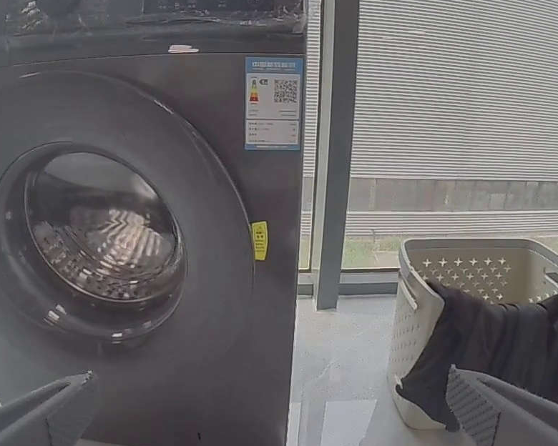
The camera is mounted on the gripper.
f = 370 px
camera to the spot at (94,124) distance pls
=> The depth is 41.5 centimetres.
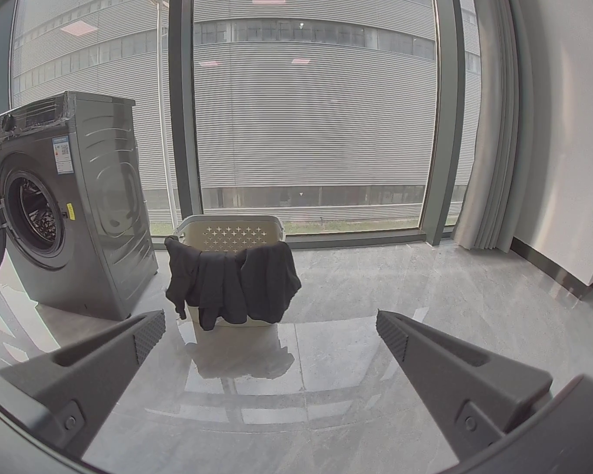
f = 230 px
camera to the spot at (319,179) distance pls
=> The depth is 123.7 centimetres.
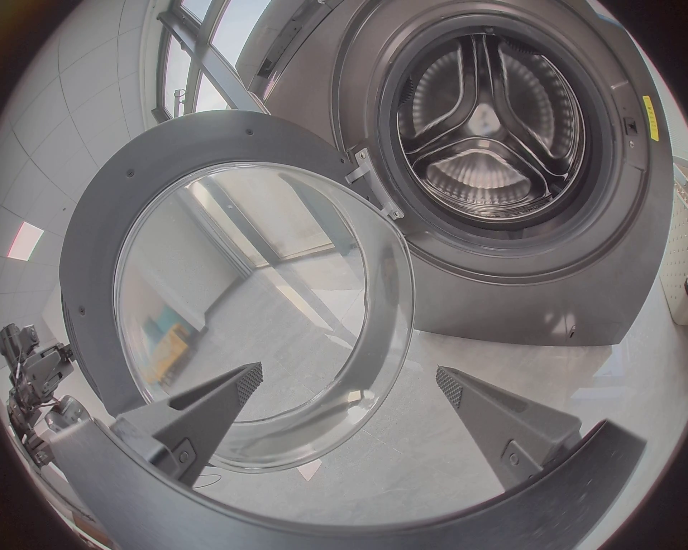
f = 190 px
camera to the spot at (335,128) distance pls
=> The depth is 24.0 centimetres.
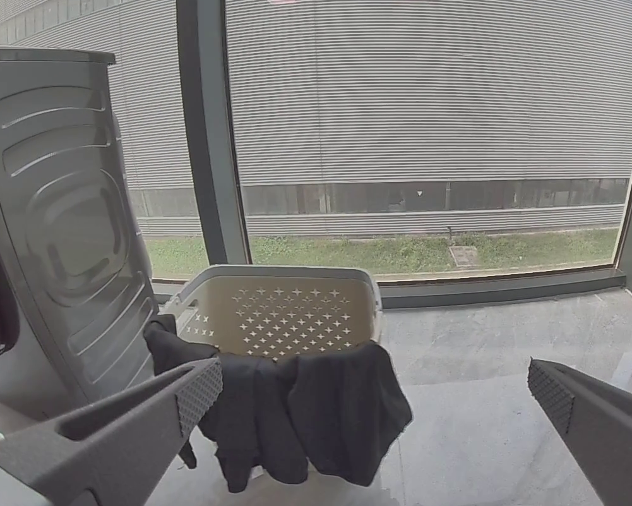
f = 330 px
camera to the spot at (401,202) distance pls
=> The depth is 99.8 centimetres.
